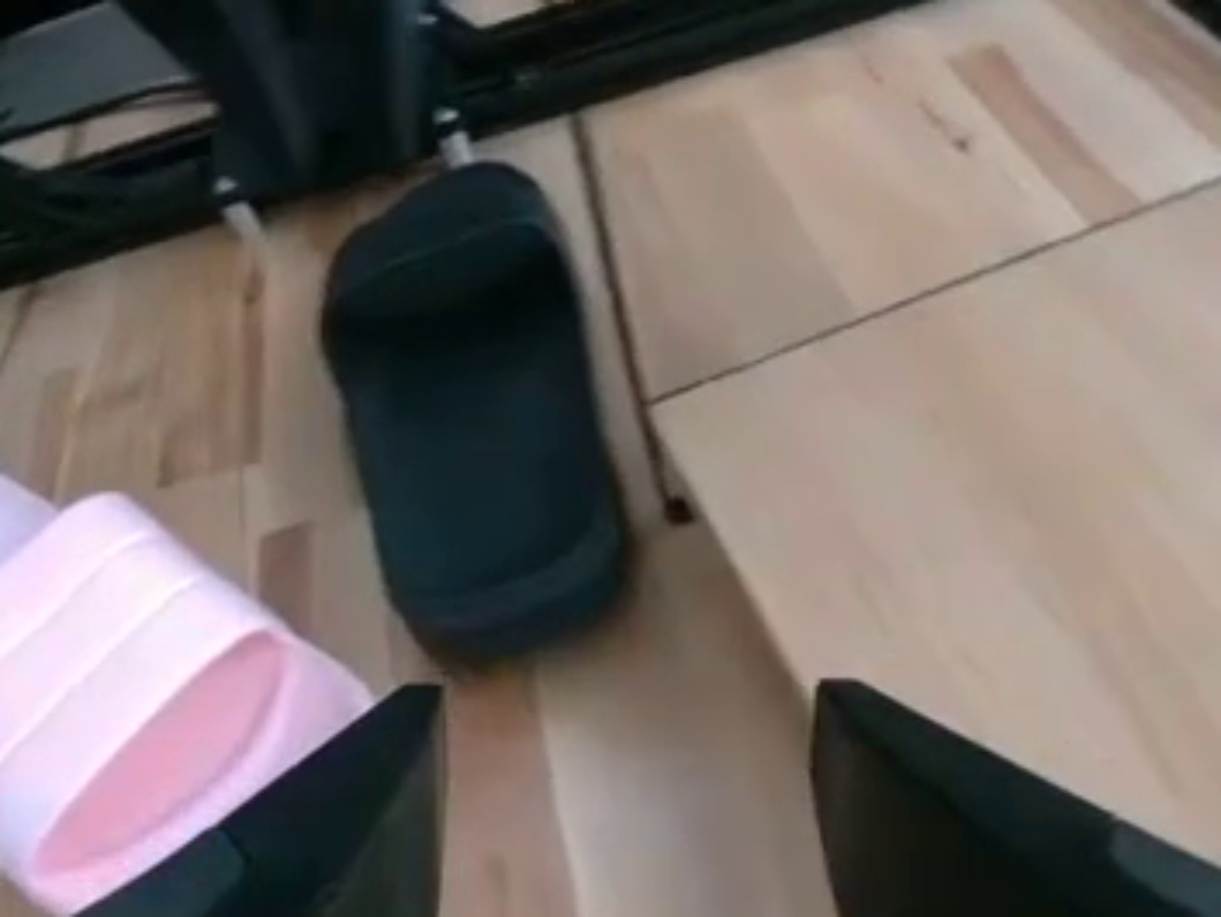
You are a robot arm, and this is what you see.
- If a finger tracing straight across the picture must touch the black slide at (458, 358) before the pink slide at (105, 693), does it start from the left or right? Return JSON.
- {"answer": "right"}
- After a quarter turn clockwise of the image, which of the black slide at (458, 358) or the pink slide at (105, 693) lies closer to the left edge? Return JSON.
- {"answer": "the pink slide"}
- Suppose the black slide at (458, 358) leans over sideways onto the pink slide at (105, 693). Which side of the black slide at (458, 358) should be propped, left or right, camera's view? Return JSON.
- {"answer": "left"}
